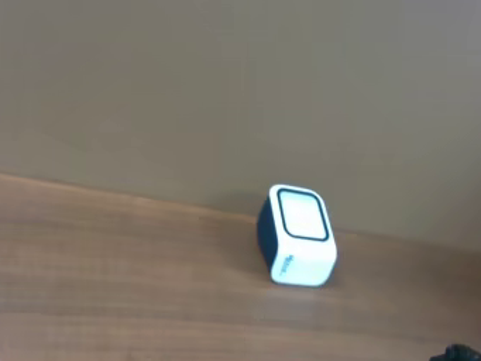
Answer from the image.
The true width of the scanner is 104 millimeters.
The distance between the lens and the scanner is 615 millimeters.
